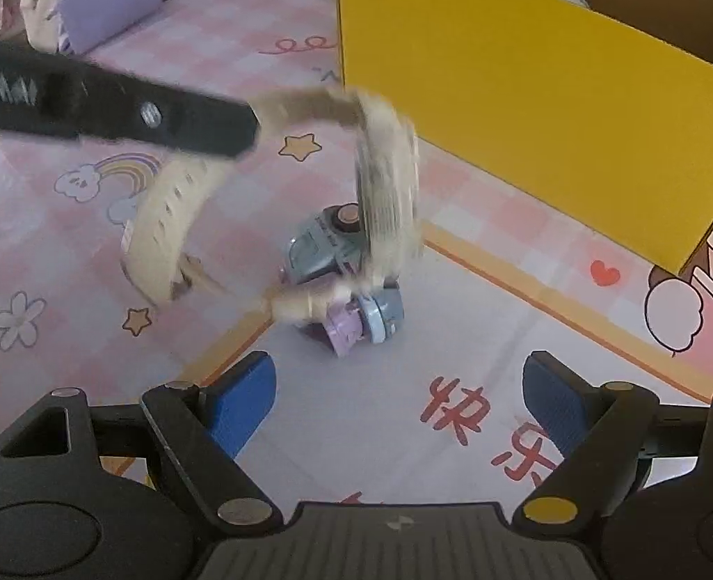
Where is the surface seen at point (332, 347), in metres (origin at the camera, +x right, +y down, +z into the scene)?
(-0.011, 0.026, 0.231)

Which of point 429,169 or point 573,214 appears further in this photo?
point 429,169

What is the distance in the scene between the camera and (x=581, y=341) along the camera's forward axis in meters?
0.226

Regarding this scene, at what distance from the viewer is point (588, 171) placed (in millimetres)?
237

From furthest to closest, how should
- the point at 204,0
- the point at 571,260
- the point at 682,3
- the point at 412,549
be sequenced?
the point at 204,0 > the point at 682,3 > the point at 571,260 > the point at 412,549

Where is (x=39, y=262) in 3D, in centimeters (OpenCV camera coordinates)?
(-18.7, -1.1, 26.6)

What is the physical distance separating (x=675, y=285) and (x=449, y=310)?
0.415 ft

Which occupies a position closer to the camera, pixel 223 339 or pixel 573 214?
pixel 223 339

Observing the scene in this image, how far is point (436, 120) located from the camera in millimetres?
288

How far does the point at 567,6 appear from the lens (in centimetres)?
18.1

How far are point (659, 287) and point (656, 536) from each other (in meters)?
0.228

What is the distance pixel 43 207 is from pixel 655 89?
350 millimetres

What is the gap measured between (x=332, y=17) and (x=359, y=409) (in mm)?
346

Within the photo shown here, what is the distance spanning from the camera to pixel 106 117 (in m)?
0.090

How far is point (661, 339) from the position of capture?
22.3cm

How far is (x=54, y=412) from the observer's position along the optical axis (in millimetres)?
79

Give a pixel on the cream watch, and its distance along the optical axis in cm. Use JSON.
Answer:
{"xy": [376, 184], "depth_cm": 14.4}

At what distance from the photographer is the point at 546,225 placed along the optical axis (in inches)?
10.46
